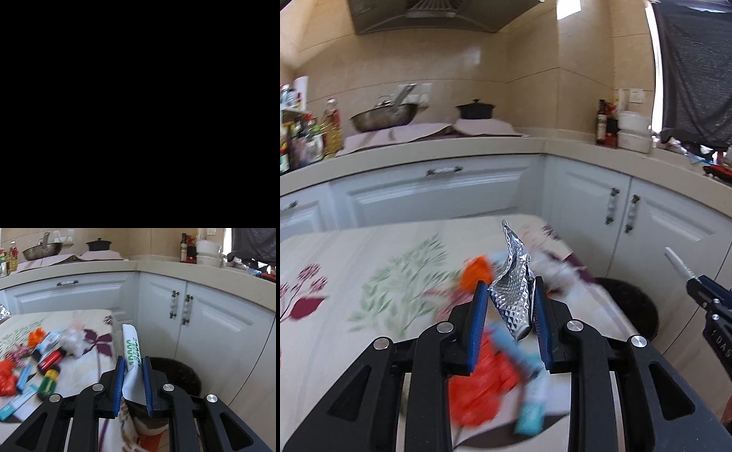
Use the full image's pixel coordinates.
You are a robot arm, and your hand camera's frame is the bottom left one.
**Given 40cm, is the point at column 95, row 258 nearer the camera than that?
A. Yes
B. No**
B

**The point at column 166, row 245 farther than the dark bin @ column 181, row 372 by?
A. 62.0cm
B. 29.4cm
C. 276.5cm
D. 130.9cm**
B

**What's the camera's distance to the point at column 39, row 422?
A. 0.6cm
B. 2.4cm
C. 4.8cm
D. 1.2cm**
C

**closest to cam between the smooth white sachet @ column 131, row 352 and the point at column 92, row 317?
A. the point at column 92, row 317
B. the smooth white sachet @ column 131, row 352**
B

